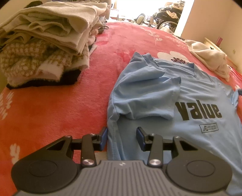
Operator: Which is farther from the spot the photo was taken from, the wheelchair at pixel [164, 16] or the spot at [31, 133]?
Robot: The wheelchair at pixel [164, 16].
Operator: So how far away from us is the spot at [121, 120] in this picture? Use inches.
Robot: 7.1 in.
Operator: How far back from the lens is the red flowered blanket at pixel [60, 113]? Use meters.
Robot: 0.173 m.
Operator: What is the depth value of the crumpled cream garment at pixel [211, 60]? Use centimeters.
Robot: 43.0 cm.
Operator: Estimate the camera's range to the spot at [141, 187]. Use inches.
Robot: 1.6 in.
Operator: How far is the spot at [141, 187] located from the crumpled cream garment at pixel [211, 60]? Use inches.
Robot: 26.4 in.
